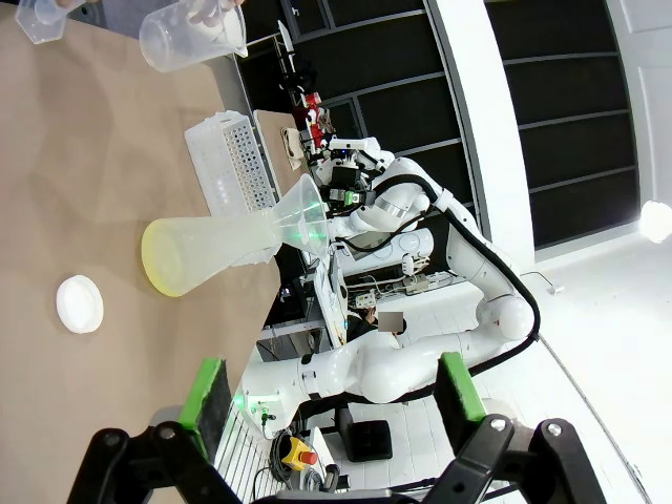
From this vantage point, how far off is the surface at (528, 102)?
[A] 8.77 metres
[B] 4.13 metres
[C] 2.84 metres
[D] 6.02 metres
B
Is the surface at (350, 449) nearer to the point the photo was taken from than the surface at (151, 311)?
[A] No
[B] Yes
A
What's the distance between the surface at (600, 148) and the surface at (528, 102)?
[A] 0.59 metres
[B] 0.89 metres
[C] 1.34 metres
C
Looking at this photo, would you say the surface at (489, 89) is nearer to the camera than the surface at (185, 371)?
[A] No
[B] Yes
A
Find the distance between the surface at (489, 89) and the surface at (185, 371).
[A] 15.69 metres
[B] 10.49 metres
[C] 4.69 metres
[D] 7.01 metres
C
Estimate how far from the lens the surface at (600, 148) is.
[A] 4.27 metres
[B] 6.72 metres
A
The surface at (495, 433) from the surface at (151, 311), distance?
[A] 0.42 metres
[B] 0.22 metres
A
